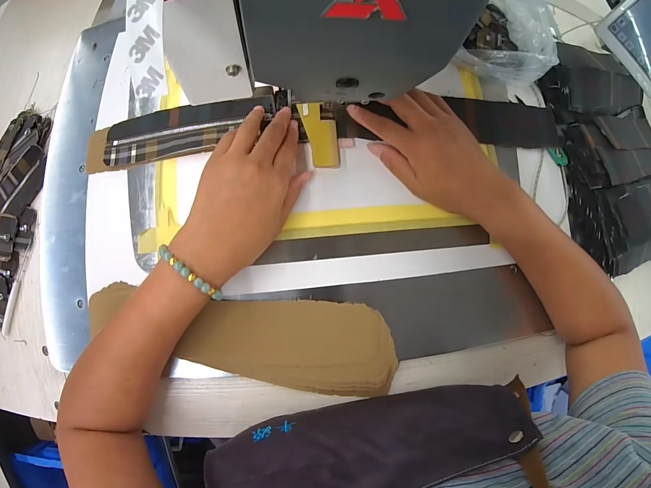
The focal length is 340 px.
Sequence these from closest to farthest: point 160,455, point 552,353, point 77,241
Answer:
1. point 77,241
2. point 552,353
3. point 160,455

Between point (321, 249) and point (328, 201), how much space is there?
4.7 centimetres

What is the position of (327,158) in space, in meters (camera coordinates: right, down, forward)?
(0.002, -0.082, 0.317)

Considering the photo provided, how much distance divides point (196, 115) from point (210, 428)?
0.318 m

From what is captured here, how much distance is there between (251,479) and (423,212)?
0.282m

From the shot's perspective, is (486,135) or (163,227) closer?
(163,227)

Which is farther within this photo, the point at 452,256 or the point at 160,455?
the point at 160,455

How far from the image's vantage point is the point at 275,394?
305mm

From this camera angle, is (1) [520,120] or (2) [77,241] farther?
(1) [520,120]

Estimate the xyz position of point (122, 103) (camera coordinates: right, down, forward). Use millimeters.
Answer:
(-232, -159, 311)

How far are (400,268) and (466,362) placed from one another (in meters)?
0.131

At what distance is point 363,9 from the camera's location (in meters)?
0.120

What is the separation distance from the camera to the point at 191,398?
0.986 feet

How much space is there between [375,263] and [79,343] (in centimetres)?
33.1

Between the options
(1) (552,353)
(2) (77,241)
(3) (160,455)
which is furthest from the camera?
(3) (160,455)

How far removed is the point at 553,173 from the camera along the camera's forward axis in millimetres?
341

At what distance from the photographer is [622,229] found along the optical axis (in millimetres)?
302

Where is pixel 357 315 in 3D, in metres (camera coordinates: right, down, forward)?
(0.028, 0.065, 0.302)

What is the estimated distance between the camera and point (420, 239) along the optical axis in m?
0.323

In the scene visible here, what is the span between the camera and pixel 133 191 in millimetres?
305

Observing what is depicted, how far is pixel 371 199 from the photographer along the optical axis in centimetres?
32.3

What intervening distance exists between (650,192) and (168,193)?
0.613 metres

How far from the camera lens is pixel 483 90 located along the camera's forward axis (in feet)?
1.128
